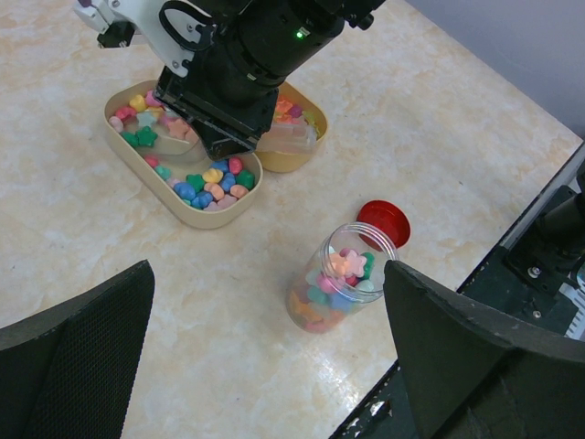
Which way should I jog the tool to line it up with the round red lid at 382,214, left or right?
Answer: Right
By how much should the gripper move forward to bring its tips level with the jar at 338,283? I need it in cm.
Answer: 8.2 centimeters
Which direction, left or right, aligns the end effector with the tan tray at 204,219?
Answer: Left
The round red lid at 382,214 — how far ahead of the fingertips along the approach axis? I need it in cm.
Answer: 23.1 centimeters
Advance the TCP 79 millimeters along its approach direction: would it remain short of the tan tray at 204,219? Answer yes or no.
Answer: Yes
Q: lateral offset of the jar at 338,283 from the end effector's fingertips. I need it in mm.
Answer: Right by 55 millimeters
